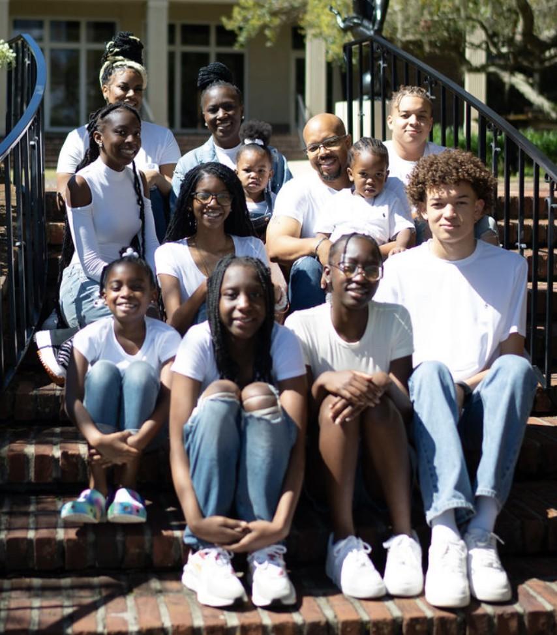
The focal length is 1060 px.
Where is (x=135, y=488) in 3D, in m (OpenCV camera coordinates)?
(-0.54, 0.64, 3.97)

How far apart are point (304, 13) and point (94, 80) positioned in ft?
19.3

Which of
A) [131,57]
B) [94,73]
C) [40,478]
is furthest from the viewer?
[94,73]

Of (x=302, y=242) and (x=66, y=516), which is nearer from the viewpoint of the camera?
(x=66, y=516)

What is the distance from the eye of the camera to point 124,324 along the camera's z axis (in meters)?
4.03

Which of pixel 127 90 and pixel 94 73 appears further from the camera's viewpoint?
pixel 94 73

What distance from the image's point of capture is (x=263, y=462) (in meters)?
3.59

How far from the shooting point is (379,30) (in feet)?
23.6

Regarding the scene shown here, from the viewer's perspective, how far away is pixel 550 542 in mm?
4086

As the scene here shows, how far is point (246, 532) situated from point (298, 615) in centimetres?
32

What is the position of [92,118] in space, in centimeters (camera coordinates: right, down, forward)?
(-92, -98, 522)

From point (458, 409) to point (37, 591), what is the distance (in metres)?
1.64

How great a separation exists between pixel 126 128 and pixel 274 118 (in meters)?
19.5

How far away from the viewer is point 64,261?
509 cm

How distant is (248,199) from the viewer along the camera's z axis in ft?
17.9

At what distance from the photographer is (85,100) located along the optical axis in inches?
922

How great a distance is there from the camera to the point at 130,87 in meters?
5.68

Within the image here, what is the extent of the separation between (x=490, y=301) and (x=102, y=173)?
6.23ft

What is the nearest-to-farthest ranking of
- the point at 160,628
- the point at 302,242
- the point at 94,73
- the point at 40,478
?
the point at 160,628, the point at 40,478, the point at 302,242, the point at 94,73

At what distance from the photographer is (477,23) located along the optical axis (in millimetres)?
16688

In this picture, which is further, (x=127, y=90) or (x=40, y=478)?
(x=127, y=90)

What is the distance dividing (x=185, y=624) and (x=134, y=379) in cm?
89

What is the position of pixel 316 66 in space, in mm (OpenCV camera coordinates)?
(794, -5220, 22031)
